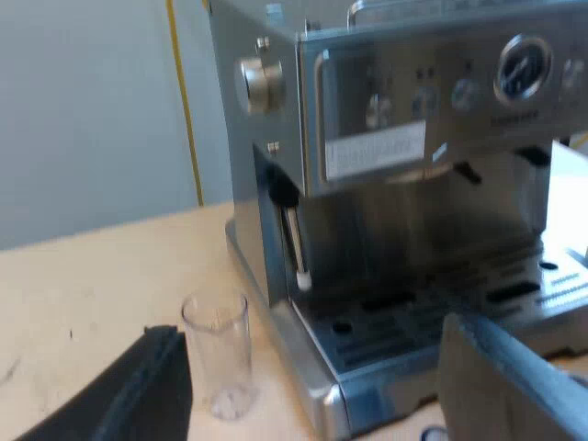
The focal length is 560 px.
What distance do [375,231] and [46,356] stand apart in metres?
0.35

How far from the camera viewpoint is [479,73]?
0.34 m

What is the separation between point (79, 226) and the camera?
1027 millimetres

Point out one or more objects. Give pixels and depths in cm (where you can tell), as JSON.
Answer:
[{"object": "steel espresso machine", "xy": [404, 138], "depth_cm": 34.9}, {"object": "steam wand", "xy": [296, 243], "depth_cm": 48.2}, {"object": "clear measuring glass", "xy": [219, 354]}, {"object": "drip tray", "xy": [441, 312]}, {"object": "gauge", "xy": [522, 66], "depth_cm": 35.6}]

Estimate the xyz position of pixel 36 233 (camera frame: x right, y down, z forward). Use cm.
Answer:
(-47.4, -0.1, 100.3)

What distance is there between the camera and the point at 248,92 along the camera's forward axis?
1.217ft

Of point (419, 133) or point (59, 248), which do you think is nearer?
point (419, 133)

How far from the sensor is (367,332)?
1.589ft

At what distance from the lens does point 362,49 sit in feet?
1.01

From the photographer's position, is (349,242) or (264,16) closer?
(264,16)

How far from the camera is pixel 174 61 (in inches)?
37.52

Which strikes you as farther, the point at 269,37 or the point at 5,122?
the point at 5,122

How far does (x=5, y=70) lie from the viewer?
86.9cm

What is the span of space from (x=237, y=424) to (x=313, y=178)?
0.25 m

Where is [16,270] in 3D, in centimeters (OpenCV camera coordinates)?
(-35.2, 4.5, 69.3)

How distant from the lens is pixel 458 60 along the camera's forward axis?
335 mm

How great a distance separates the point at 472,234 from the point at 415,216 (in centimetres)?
7.9

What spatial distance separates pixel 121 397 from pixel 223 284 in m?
0.56
